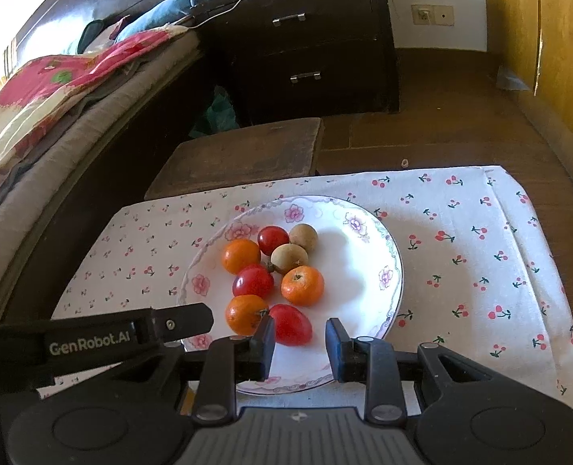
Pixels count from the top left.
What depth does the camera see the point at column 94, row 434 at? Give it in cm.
4.0
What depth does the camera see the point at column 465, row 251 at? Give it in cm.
22.9
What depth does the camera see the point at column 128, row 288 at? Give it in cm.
32.1
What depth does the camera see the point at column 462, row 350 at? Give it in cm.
17.6
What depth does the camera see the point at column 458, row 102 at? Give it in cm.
85.1
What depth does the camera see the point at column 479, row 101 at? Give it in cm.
83.5
